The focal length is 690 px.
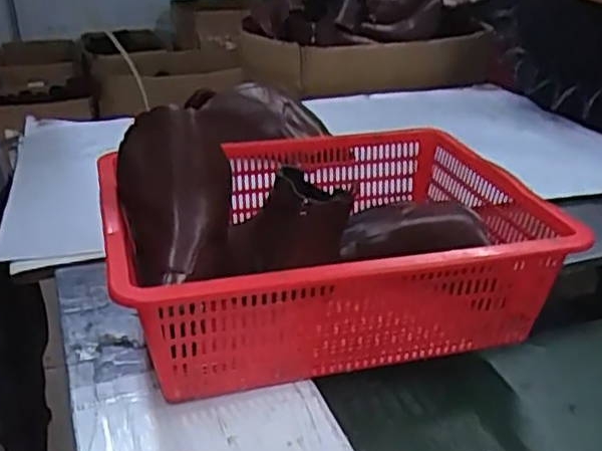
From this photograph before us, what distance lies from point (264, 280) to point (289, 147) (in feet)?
1.215

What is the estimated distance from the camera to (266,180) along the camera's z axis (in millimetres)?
938

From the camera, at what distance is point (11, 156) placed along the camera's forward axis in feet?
4.264

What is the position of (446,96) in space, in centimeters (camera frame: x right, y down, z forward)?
(32.9, -28.9, 156.2)

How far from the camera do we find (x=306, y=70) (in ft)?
5.085

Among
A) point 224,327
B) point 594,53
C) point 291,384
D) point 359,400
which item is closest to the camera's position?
point 224,327

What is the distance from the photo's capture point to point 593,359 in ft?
2.649

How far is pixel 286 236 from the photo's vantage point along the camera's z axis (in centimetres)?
81.4

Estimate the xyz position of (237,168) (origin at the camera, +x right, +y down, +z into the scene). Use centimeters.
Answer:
(-8.3, -7.5, 90.6)

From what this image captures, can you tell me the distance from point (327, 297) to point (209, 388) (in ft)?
0.491

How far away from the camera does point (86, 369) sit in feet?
2.404

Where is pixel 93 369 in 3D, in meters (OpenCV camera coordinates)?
(-0.222, 0.154, 0.733)

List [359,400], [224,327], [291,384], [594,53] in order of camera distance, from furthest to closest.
[594,53] > [359,400] > [291,384] > [224,327]

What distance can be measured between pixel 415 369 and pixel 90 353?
357 mm

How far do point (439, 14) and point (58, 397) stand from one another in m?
1.385

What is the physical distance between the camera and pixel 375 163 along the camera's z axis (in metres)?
0.965

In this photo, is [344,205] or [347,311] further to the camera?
[344,205]

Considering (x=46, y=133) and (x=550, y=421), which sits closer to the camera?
(x=550, y=421)

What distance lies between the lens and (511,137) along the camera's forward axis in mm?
1328

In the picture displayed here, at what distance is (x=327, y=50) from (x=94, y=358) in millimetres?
981

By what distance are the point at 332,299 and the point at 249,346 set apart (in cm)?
9.0

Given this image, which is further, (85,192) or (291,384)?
(85,192)

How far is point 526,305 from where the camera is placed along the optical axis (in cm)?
72.0
